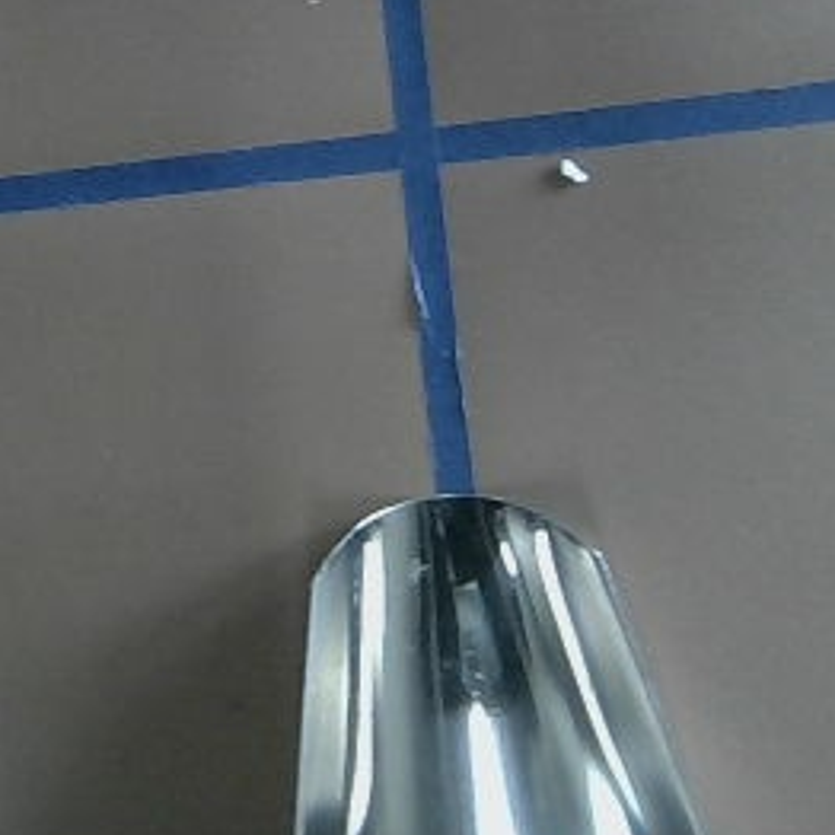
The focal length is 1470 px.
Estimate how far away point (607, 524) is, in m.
0.371
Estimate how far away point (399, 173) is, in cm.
38.2
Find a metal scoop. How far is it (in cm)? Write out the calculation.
Pixel: (505, 756)
Opposite edges: (301, 736), (664, 736)
Size in the image = 664 − 301 = 363 px
True size ≈ 8.5 cm
Distance from the camera = focal length × true size / size in the image = 1470 × 8.5 / 363 = 34.4 cm
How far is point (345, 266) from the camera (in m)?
0.383
